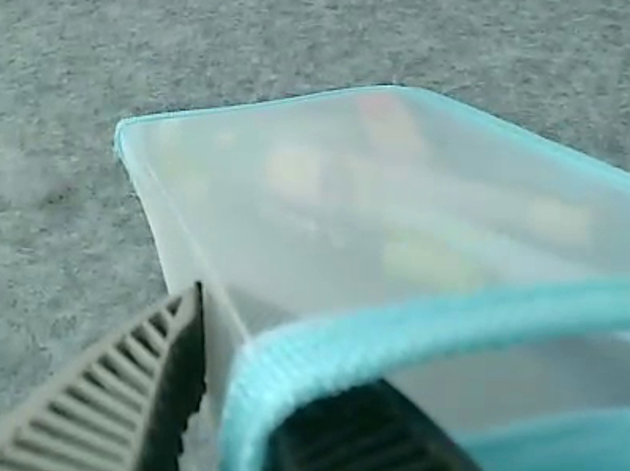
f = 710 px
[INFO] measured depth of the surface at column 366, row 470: 8.9 cm
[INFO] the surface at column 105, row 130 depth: 29.5 cm
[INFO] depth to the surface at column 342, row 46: 32.7 cm
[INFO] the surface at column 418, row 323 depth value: 10.2 cm
